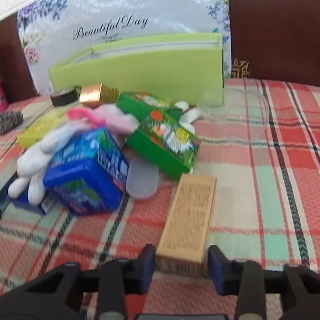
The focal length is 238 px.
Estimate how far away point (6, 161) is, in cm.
29.5
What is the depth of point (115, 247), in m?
0.181
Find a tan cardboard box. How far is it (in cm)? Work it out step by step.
Position in the image: (189, 215)
Endpoints: (164, 222), (209, 227)
Size in the image = √((209 − 164)² + (227 − 222)²) = 45 px
Real size ≈ 3.1 cm
Depth = focal length × real size ÷ size in the image = 238 × 3.1 ÷ 45 = 16.4 cm
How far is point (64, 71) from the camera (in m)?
0.309
